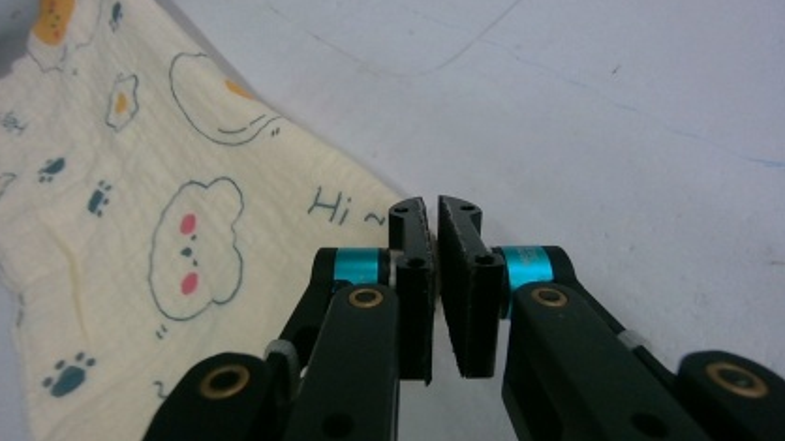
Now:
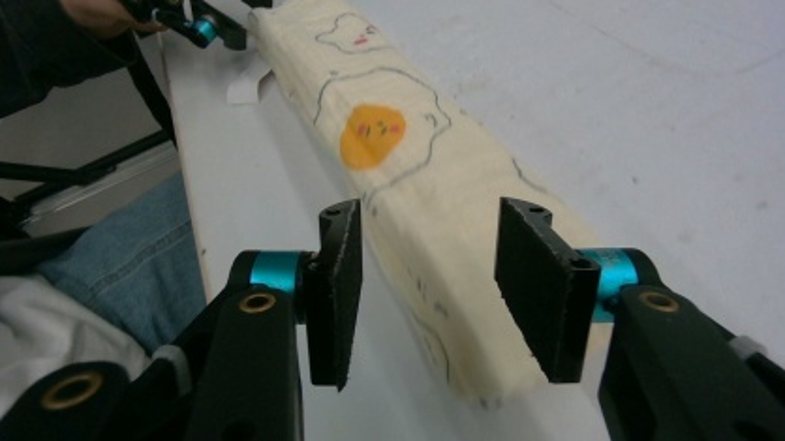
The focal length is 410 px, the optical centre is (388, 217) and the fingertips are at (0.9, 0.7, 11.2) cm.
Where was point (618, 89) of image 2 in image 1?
[327, 109]
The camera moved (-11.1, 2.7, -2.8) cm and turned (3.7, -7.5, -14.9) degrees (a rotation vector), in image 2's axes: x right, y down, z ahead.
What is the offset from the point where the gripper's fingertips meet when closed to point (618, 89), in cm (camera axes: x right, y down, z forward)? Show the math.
In image 1: (327, 109)
Lens distortion: small
With the camera's turn undone = (327, 109) rotated by (-3.7, 7.5, 14.9) degrees = (407, 132)
Parallax in x = 407 − 618 = -211 px
Pixels from centre = 407 − 388 = 19 px
Depth = (focal length × move right − pixels from centre × move ahead) / parallax = (410 × (-11.1) − 19 × (-2.8)) / (-211) = (-4551 − (-53.2)) / (-211) = -4497.8 / (-211) = 21.3 cm
Right of the camera ≈ 12.1 cm
Down from the camera ≈ -6.7 cm
From the fingertips = (right, down, depth) − fingertips = (12.1, -6.7, 21.3) − (0.9, 0.7, 11.2) = (11.2, -7.4, 10.1) cm
If I closed now, would that point be between the fingertips? no
